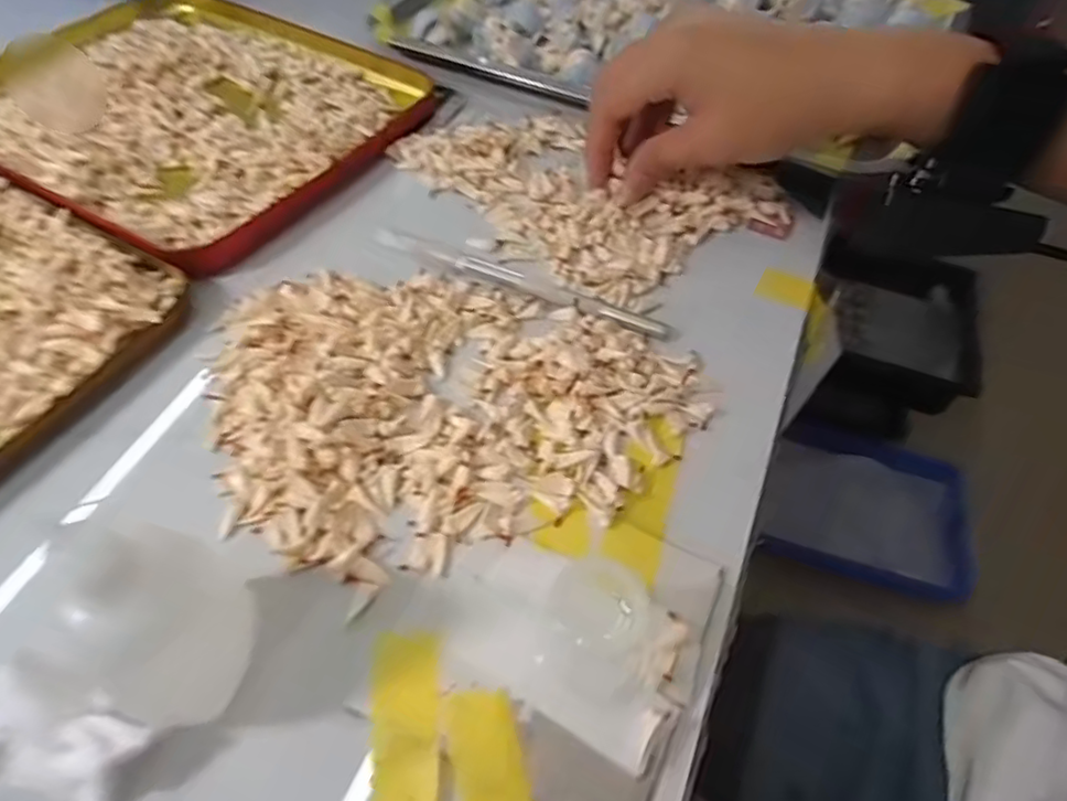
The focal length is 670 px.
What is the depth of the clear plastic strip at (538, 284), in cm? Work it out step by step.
Opposite edges: (378, 236), (672, 331)
Actual span ≈ 14.3 cm
Span in the image = √((672 - 378)² + (331 - 236)²) = 309 px
Depth = focal length · actual span / span in the image = 670 · 14.3 / 309 = 31.0 cm
